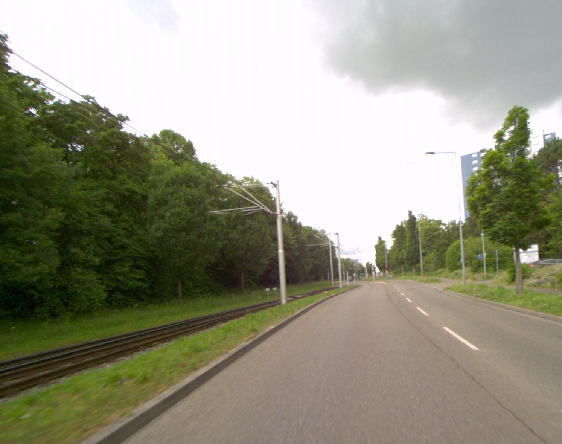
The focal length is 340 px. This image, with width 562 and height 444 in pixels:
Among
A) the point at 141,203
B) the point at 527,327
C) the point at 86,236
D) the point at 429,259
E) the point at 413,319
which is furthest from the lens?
the point at 429,259

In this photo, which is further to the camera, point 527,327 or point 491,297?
point 491,297

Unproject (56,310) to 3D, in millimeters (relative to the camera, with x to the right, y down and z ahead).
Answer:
(-11260, 4731, 19681)

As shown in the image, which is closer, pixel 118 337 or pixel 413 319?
pixel 413 319

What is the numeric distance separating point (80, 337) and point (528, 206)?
714 inches

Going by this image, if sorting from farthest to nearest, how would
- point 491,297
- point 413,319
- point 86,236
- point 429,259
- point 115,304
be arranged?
1. point 429,259
2. point 115,304
3. point 86,236
4. point 491,297
5. point 413,319

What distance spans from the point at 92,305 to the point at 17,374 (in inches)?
593

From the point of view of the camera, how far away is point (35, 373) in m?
8.37

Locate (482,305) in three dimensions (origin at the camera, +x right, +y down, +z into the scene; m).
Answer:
(9.58, 3.83, 14.41)

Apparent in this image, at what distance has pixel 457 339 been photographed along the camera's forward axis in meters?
7.48

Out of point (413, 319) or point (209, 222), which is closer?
point (413, 319)

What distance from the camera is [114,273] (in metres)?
24.6

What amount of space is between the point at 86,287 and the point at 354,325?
15.1 metres

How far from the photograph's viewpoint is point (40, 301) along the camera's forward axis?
63.0 ft

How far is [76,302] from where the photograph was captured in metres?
19.3

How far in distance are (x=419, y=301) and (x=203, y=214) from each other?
1596 centimetres

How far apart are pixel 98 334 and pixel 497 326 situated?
15.2 meters

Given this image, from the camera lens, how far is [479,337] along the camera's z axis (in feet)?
24.8

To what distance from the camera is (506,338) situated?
7.13 metres

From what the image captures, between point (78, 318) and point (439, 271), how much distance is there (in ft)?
178

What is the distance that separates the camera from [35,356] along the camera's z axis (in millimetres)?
11156

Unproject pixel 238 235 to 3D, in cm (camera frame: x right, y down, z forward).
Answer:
(-374, 152, 3470)

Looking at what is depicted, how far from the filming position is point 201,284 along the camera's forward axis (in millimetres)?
34741
